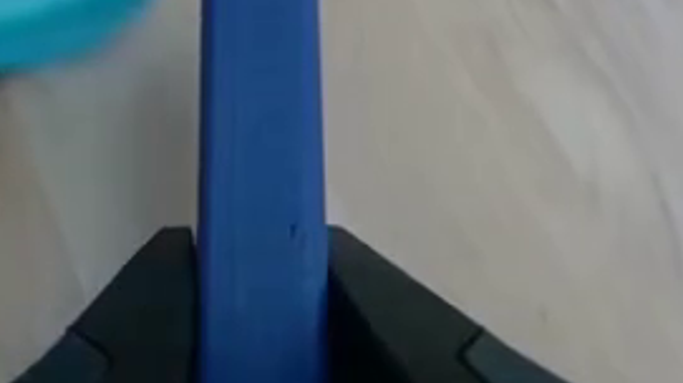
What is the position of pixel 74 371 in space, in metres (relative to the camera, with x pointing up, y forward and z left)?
(-0.015, 0.064, 0.022)

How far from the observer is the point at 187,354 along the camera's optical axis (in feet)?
0.24

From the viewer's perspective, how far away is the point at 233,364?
86mm

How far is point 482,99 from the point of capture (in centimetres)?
16.3

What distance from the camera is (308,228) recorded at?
0.303ft

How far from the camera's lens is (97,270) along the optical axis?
123 mm

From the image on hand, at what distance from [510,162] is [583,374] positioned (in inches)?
1.50

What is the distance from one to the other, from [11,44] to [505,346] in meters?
0.08

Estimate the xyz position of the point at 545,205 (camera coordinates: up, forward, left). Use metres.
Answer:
(-0.002, 0.159, -0.036)

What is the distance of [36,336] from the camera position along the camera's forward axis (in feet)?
0.38

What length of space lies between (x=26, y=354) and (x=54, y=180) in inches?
1.08

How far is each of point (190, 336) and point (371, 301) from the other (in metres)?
0.02

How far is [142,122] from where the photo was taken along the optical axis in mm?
134

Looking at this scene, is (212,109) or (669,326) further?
(669,326)

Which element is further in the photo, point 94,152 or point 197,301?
point 94,152

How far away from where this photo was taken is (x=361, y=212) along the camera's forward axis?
0.473ft

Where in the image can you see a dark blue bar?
(260, 114)

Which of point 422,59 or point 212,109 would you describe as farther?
point 422,59
